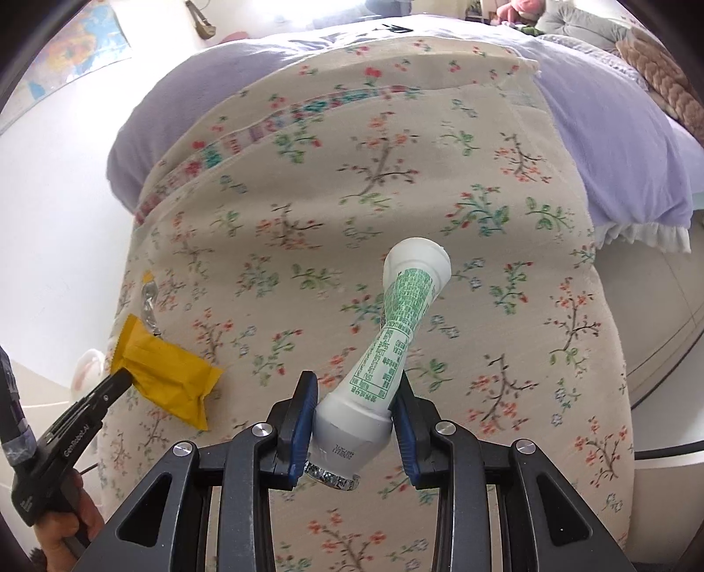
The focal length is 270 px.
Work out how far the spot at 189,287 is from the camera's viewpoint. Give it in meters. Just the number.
0.271
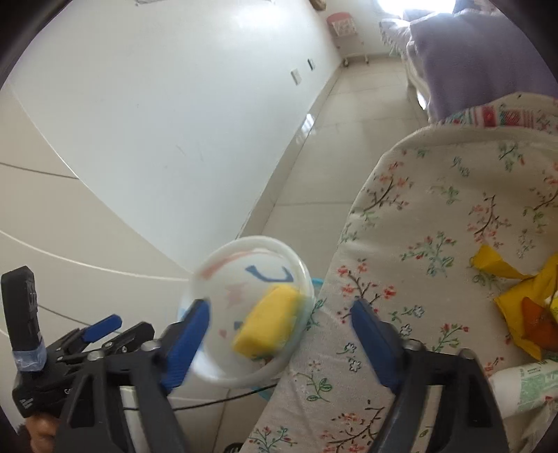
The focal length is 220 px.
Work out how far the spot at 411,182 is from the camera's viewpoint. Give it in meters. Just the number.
0.187
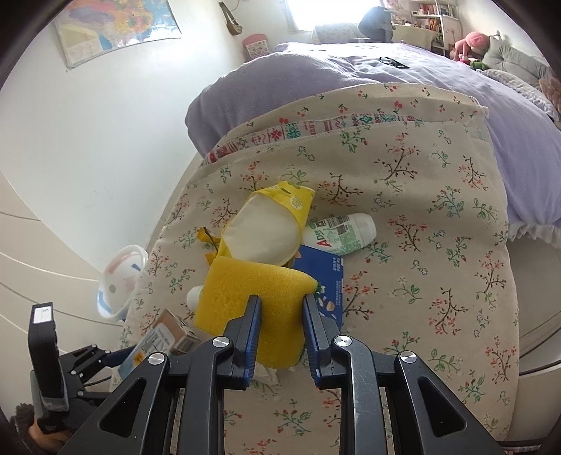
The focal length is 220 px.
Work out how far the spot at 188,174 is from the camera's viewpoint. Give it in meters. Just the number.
1.095
